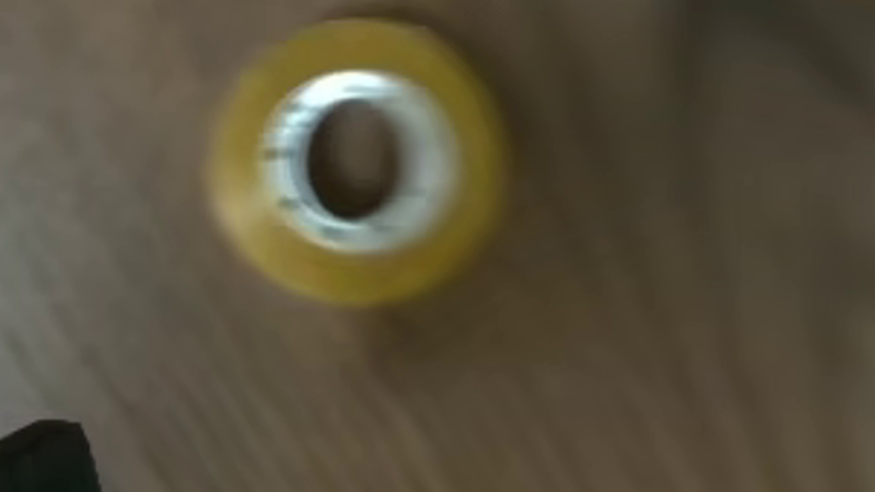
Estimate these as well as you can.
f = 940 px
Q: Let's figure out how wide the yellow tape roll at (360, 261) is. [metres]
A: About 0.058 metres.
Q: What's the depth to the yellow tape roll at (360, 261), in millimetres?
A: The depth is 187 millimetres.
